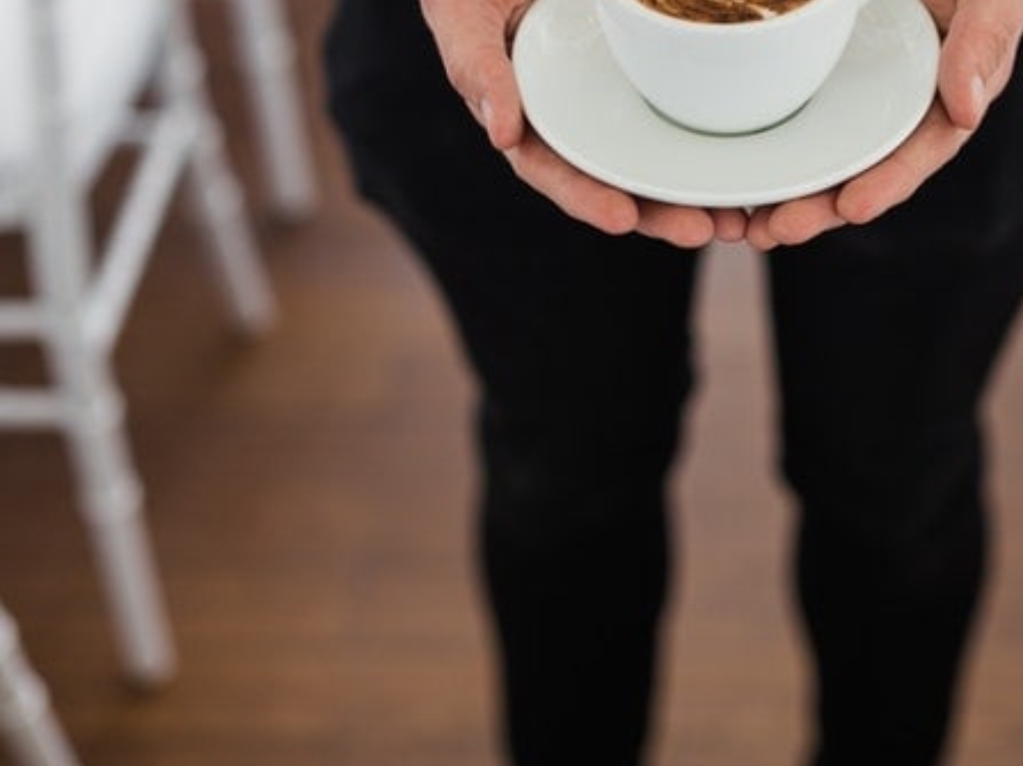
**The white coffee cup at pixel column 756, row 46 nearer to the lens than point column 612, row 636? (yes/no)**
yes

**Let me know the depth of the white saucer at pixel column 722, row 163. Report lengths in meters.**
around 1.121 m

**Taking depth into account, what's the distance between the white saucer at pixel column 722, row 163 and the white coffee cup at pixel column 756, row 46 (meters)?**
around 0.050 m

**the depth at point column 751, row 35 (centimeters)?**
around 109.3 cm

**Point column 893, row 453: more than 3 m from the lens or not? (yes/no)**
no

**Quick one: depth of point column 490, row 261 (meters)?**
around 1.374 m

